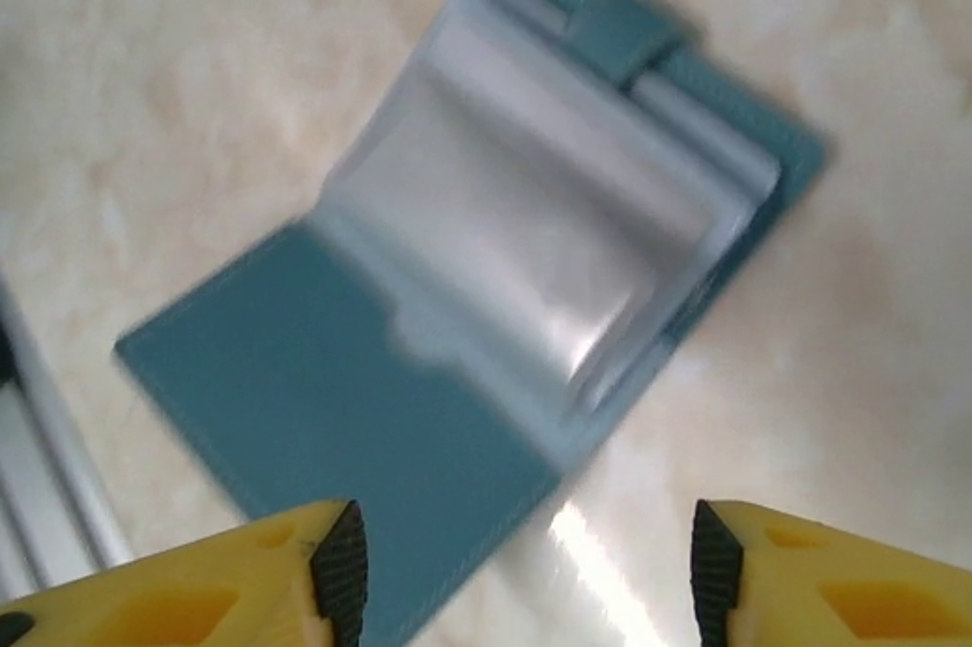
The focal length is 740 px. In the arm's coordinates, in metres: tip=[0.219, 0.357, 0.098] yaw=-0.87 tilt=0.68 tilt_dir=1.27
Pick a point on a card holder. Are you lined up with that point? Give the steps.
Card holder: at (488, 288)
Going straight down, the gripper lands at: (676, 445)
Offset right in the picture ≈ -0.049 m
Offset up in the picture ≈ 0.038 m
Picture right, in the arm's axes = (cos(yaw), sin(yaw)) = (cos(-0.87), sin(-0.87)) = (0.645, -0.764)
Picture up, in the arm's axes = (-sin(yaw), cos(yaw)) = (0.764, 0.645)
Move = offset right × picture right + offset up × picture up = -0.049 × (0.645, -0.764) + 0.038 × (0.764, 0.645) = (-0.003, 0.062) m
Goal = tip + move = (0.219, 0.357) + (-0.003, 0.062) = (0.216, 0.419) m
Length of the move = √((-0.003)² + 0.062²) = 0.062 m
Lined up (within 0.02 m)? 0.062 ≥ 0.02, so no
